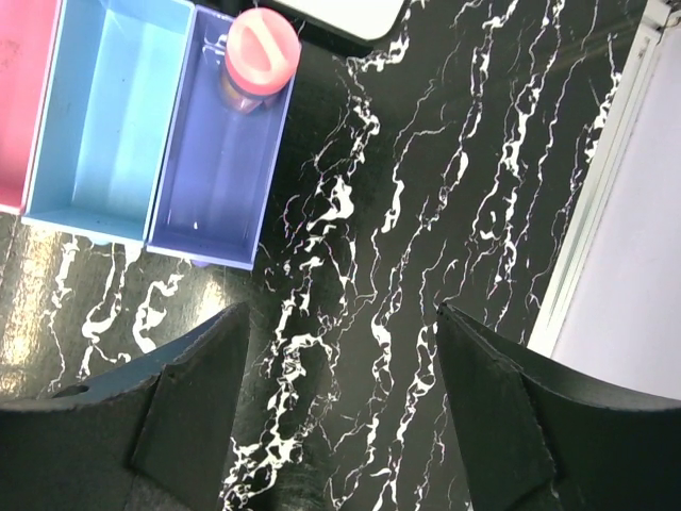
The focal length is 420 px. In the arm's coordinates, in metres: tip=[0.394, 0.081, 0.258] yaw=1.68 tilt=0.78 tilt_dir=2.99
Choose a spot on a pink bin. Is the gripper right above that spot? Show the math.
Pink bin: at (29, 21)
Going straight down, the gripper lands at: (277, 250)
Offset right in the picture: about -0.180 m
Offset up in the picture: about 0.179 m
Picture right, in the arm's axes = (cos(yaw), sin(yaw)) = (cos(1.68), sin(1.68)) = (-0.109, 0.994)
Picture up, in the arm's axes = (-sin(yaw), cos(yaw)) = (-0.994, -0.109)
Move = offset right * picture right + offset up * picture up = -0.180 * (-0.109, 0.994) + 0.179 * (-0.994, -0.109) = (-0.158, -0.198) m
Target = tip + move = (0.394, 0.081) + (-0.158, -0.198) = (0.236, -0.117) m
Distance to move = sqrt((-0.158)^2 + (-0.198)^2) = 0.253 m
Lined up (within 0.02 m)? 0.253 >= 0.02, so no
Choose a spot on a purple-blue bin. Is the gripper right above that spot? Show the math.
Purple-blue bin: at (220, 151)
Going straight down, the gripper lands at: (277, 250)
Offset right in the picture: about -0.047 m
Offset up in the picture: about 0.088 m
Picture right, in the arm's axes = (cos(yaw), sin(yaw)) = (cos(1.68), sin(1.68)) = (-0.109, 0.994)
Picture up, in the arm's axes = (-sin(yaw), cos(yaw)) = (-0.994, -0.109)
Move = offset right * picture right + offset up * picture up = -0.047 * (-0.109, 0.994) + 0.088 * (-0.994, -0.109) = (-0.082, -0.056) m
Target = tip + move = (0.394, 0.081) + (-0.082, -0.056) = (0.312, 0.025) m
Distance to move = sqrt((-0.082)^2 + (-0.056)^2) = 0.099 m
Lined up (within 0.02 m)? 0.099 >= 0.02, so no
